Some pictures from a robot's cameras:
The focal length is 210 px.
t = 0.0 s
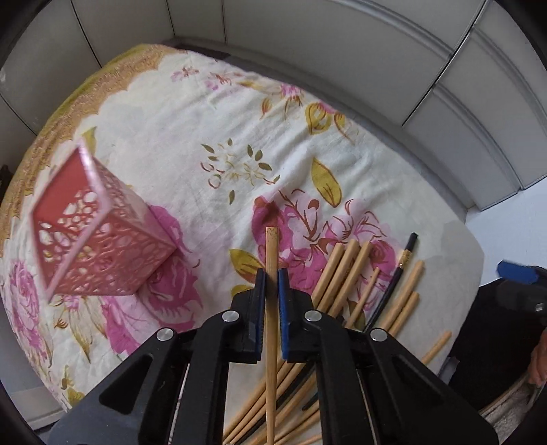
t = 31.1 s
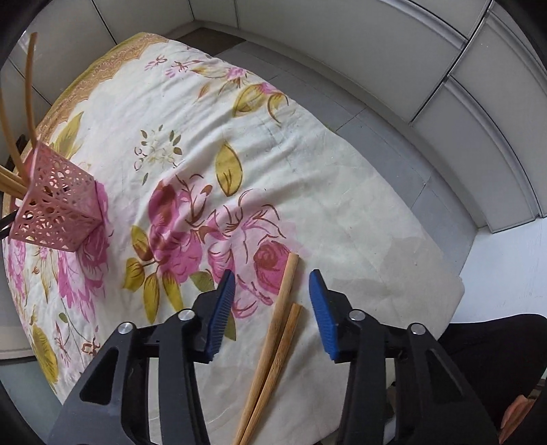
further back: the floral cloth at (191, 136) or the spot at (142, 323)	floral cloth at (191, 136)
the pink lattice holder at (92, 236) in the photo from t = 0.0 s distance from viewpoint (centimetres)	7
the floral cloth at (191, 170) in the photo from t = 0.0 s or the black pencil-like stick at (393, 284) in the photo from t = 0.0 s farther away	floral cloth
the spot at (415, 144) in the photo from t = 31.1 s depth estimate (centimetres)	50
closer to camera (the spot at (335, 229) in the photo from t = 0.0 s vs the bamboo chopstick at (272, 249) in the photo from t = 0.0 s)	bamboo chopstick at (272, 249) in the photo from t = 0.0 s
